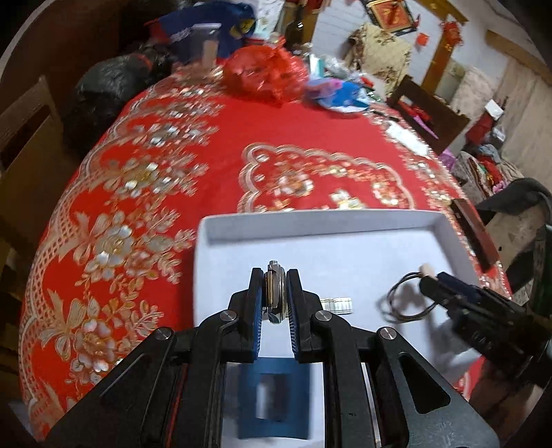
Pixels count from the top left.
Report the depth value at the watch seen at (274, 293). 0.106m
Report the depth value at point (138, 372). 0.044m
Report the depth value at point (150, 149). 0.263m
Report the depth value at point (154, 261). 0.172m
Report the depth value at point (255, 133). 0.322m
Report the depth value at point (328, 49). 1.818m
